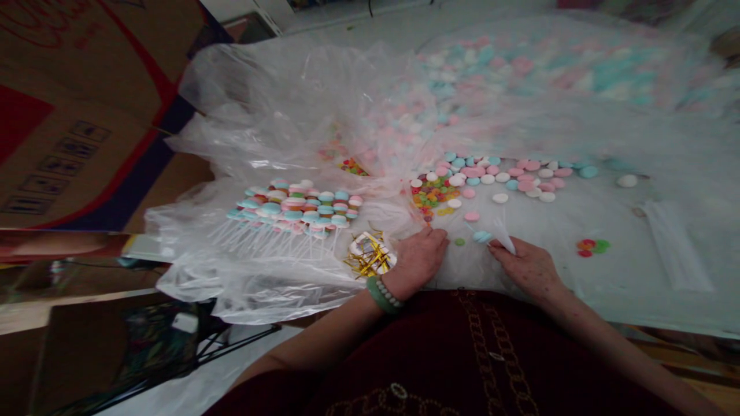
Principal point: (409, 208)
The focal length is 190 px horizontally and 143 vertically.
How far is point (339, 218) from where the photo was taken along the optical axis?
0.372 m

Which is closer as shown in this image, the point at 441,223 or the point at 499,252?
the point at 499,252

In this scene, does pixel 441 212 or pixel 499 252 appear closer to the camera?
pixel 499 252

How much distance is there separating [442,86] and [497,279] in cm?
43.1

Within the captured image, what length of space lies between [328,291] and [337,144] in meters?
0.435

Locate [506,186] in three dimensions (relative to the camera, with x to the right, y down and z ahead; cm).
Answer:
(18.9, -5.7, 36.0)

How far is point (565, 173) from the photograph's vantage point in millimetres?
343

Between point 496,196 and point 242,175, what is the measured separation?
0.505 metres

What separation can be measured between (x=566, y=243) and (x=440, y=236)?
0.212 metres

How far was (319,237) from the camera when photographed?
390mm

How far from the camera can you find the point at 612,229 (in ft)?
1.004

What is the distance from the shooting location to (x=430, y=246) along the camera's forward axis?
0.911ft

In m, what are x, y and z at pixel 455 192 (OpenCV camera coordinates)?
(0.097, -0.041, 0.380)

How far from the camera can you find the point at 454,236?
35.1 cm

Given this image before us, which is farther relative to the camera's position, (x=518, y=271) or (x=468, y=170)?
(x=468, y=170)

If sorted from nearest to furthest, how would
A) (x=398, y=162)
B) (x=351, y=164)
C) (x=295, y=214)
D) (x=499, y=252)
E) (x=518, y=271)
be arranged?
(x=518, y=271)
(x=499, y=252)
(x=295, y=214)
(x=398, y=162)
(x=351, y=164)

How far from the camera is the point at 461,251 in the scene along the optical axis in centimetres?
34.0

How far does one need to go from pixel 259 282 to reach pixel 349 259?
164 millimetres

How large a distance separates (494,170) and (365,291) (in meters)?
0.370

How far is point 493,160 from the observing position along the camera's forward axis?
1.221 feet

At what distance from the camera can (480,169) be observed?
36.9 cm

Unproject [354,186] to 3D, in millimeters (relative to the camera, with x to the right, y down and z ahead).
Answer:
(-109, -59, 376)

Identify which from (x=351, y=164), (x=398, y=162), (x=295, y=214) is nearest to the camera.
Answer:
(x=295, y=214)
